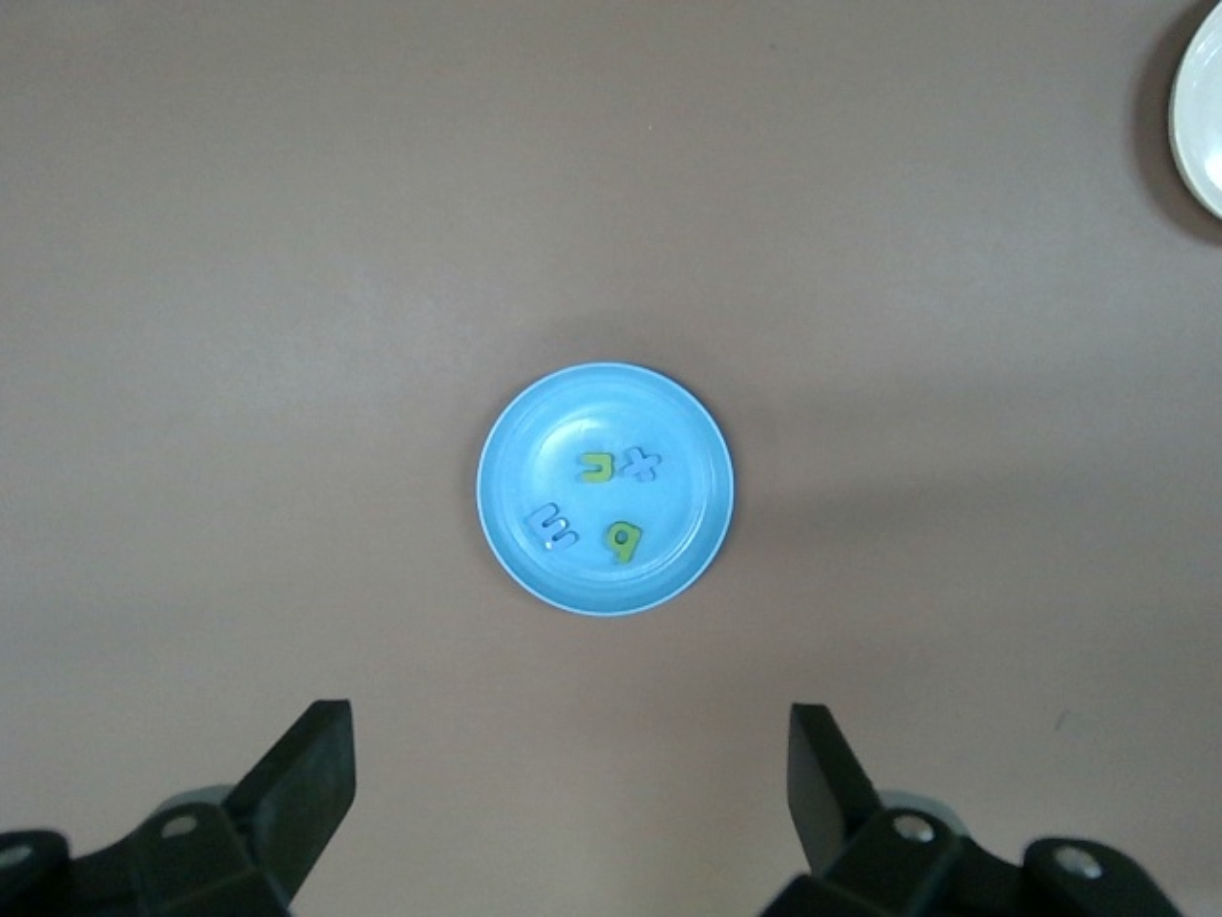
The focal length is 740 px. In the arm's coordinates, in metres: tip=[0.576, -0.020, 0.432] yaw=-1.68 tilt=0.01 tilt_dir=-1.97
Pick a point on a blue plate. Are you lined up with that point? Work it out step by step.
Blue plate: at (604, 488)
Spot straight below the gripper: (599, 495)
Gap right in the picture ~ 0.004 m
Gap up in the picture ~ 0.006 m
Picture right, in the arm's axes = (cos(yaw), sin(yaw)) = (cos(-1.68), sin(-1.68)) = (-0.109, -0.994)
Picture up, in the arm's axes = (-sin(yaw), cos(yaw)) = (0.994, -0.109)
Move = gap right * picture right + gap up * picture up = 0.004 * (-0.109, -0.994) + 0.006 * (0.994, -0.109) = (0.006, -0.005) m
New position = tip + move = (0.576, -0.020) + (0.006, -0.005) = (0.582, -0.025) m
Distance to move = sqrt(0.006**2 + (-0.005)**2) = 0.008 m
Lined up (within 0.02 m)? 0.008 < 0.02, so yes
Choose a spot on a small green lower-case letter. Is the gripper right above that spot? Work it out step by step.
Small green lower-case letter: at (621, 535)
Spot straight below the gripper: (599, 495)
Gap right in the picture ~ 0.018 m
Gap up in the picture ~ -0.033 m
Picture right, in the arm's axes = (cos(yaw), sin(yaw)) = (cos(-1.68), sin(-1.68)) = (-0.109, -0.994)
Picture up, in the arm's axes = (-sin(yaw), cos(yaw)) = (0.994, -0.109)
Move = gap right * picture right + gap up * picture up = 0.018 * (-0.109, -0.994) + (-0.033) * (0.994, -0.109) = (-0.035, -0.014) m
New position = tip + move = (0.576, -0.020) + (-0.035, -0.014) = (0.541, -0.034) m
Distance to move = sqrt((-0.035)**2 + (-0.014)**2) = 0.038 m
Lined up (within 0.02 m)? 0.038 >= 0.02, so no
